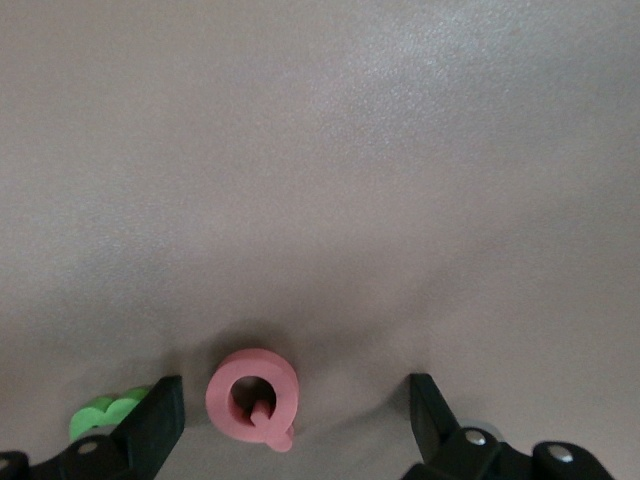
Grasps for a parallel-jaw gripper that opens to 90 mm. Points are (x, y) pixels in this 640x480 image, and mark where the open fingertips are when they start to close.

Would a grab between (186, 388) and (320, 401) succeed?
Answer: Yes

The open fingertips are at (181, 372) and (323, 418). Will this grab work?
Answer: Yes

